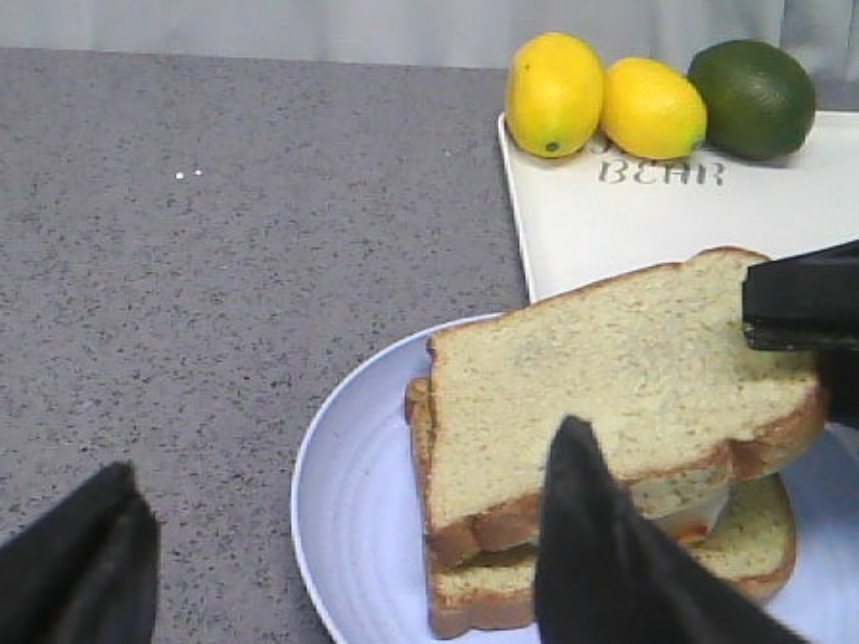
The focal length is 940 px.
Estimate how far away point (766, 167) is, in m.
0.612
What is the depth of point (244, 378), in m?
0.443
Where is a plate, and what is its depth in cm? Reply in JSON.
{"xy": [367, 524], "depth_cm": 36.9}
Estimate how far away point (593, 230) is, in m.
0.549
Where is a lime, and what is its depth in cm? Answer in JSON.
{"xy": [750, 94], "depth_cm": 58.2}
